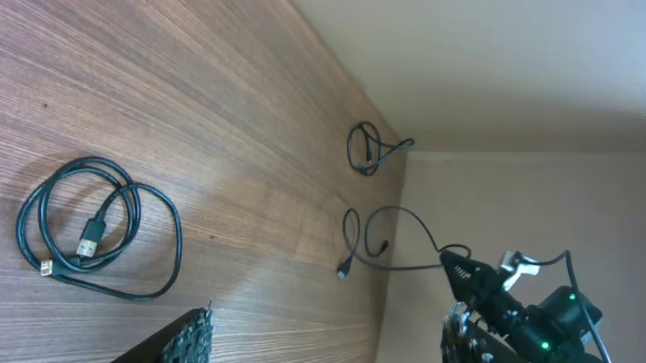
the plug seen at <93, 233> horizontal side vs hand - left
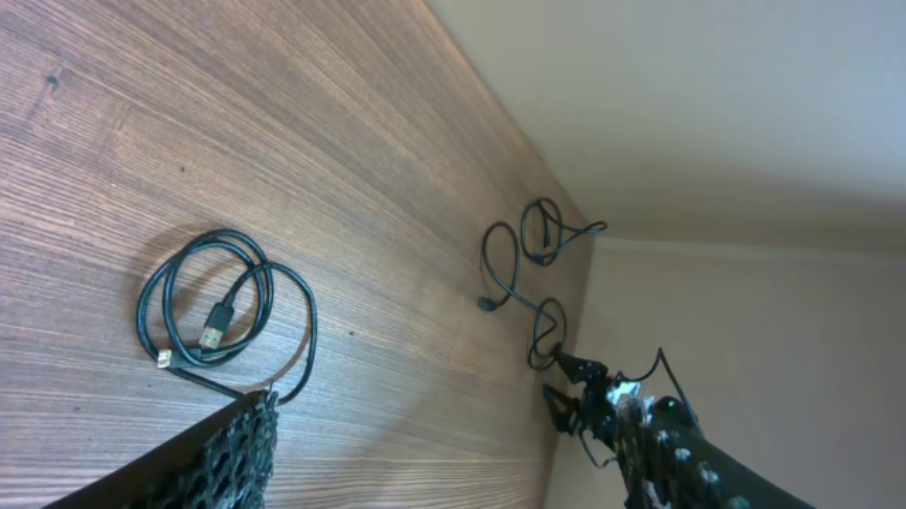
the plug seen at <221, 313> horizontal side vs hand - left
